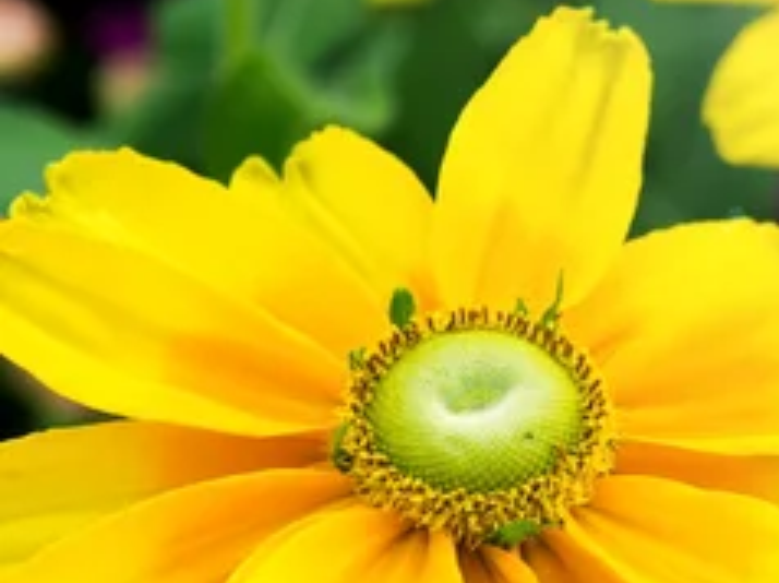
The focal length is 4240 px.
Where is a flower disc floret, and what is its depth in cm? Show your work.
Location: (476, 424)
Edges: (345, 420), (610, 430)
Size in pixels = √((610 - 345)² + (430 - 420)²) = 265 px
Actual size ≈ 2.2 cm
Distance = focal length × actual size / size in pixels = 4240 × 2.2 / 265 = 35.2 cm
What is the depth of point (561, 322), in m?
0.361
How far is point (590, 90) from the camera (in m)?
0.368
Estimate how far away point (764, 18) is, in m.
0.426
